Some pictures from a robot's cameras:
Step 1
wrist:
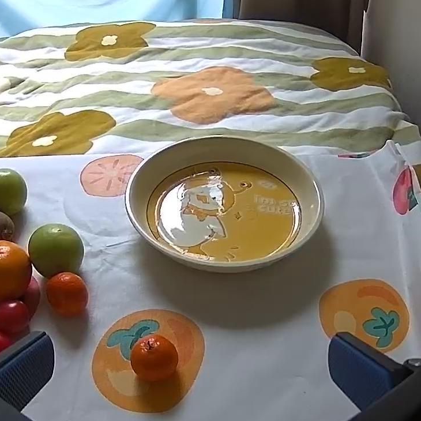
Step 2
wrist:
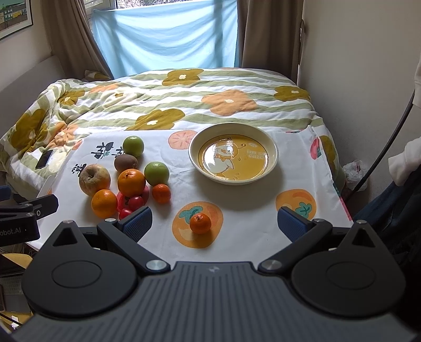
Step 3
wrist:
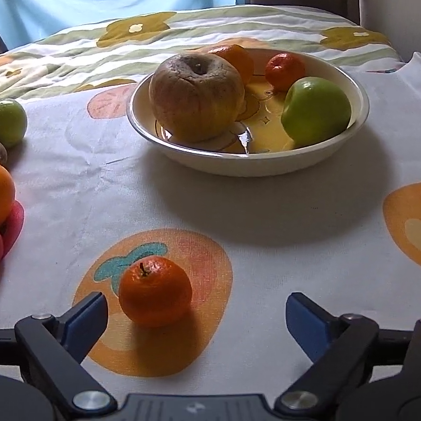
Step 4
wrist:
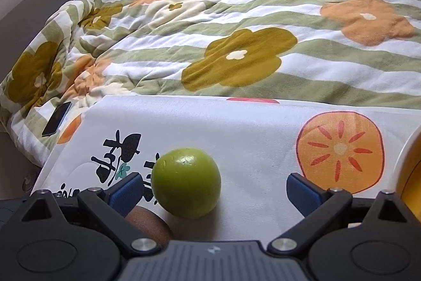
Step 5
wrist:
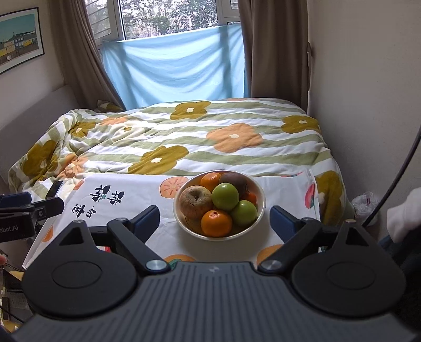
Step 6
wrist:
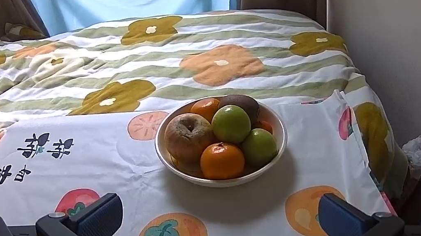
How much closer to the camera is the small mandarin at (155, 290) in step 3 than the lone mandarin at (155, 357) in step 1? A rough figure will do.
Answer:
151 mm
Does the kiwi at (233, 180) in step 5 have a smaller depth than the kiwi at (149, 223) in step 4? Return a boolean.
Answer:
false
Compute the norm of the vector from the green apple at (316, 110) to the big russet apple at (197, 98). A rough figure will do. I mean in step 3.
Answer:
84 mm
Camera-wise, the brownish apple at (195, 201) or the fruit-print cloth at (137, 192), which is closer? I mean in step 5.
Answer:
the brownish apple
